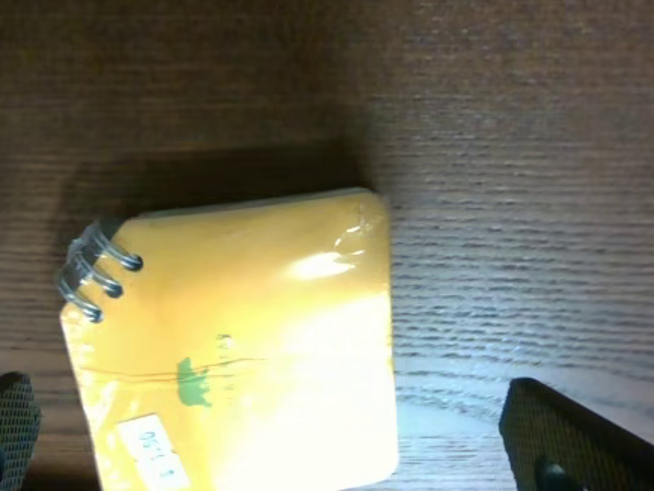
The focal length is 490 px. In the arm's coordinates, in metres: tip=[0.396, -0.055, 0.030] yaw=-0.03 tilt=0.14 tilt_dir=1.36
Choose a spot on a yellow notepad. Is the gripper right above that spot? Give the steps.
Yellow notepad: pixel (244, 342)
Where the gripper would land: (269, 347)
Error right in the picture ≈ -0.006 m
Error up in the picture ≈ 0.001 m
Picture right, in the arm's axes = (cos(yaw), sin(yaw)) = (cos(-0.03), sin(-0.03)) = (1.000, -0.030)
Picture up, in the arm's axes = (-sin(yaw), cos(yaw)) = (0.030, 1.000)
Move = error right · picture right + error up · picture up = -0.006 · (1.000, -0.030) + 0.001 · (0.030, 1.000) = (-0.006, 0.001) m
New position = tip + move = (0.396, -0.055) + (-0.006, 0.001) = (0.390, -0.054) m
Length of the move = √((-0.006)² + 0.001²) = 0.006 m
Lined up (within 0.02 m)? 0.006 < 0.02, so yes
